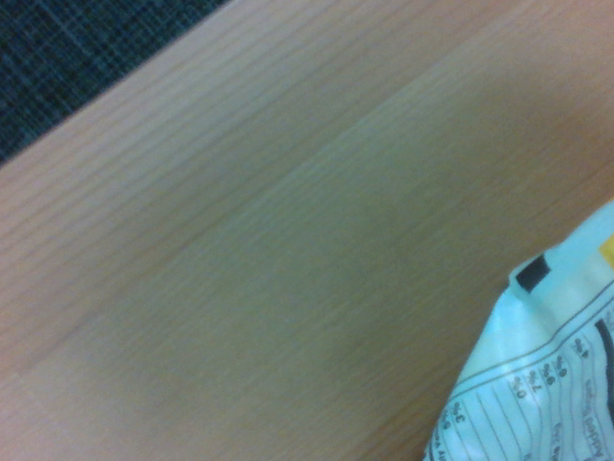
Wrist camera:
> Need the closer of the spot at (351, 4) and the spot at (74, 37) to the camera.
The spot at (351, 4)
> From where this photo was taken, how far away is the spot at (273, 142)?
16.8 cm
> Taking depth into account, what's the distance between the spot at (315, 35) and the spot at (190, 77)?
2.8 cm
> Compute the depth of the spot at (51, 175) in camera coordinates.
16.5 cm
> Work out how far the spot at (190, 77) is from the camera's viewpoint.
16.6 cm
